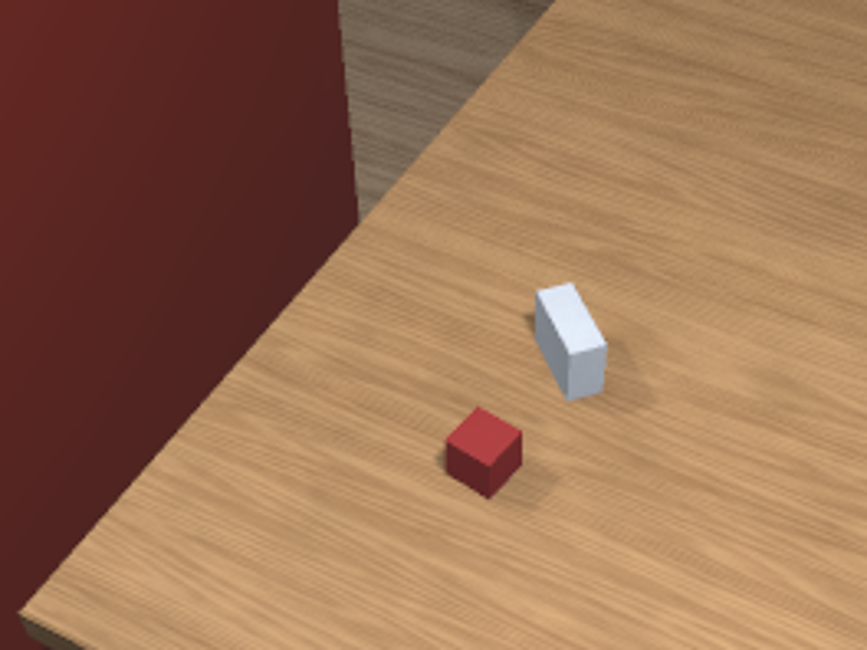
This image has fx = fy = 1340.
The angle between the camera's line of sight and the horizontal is 46 deg.
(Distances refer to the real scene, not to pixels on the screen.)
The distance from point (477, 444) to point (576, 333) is 4 inches.
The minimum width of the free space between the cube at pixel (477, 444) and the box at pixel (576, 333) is 2 inches.
